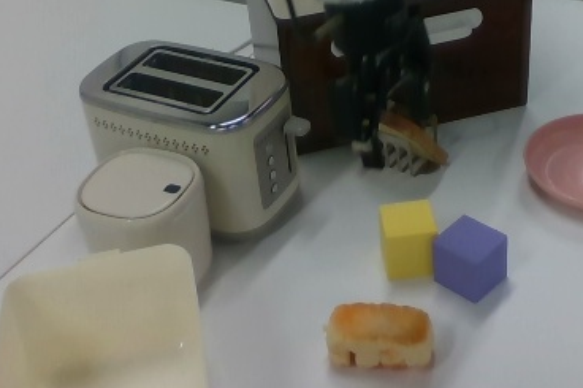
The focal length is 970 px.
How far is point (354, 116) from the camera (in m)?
0.863
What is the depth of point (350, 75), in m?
0.877
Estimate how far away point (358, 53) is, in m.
0.870
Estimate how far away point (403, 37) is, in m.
0.872
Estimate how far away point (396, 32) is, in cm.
86.5
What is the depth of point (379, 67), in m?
0.891
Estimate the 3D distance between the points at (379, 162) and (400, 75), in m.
0.085
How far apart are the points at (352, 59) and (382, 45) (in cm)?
3.2
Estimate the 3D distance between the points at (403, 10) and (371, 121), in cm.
10.5
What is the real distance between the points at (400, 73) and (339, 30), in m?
0.086
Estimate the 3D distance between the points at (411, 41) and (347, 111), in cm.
12.2
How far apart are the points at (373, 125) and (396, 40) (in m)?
0.083
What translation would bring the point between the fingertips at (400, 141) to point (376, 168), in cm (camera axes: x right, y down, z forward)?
-2.6, 2.4, -3.5
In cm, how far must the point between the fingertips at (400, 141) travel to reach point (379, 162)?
5.1
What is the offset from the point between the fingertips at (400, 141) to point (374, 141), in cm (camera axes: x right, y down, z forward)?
-2.8, -0.3, -5.2
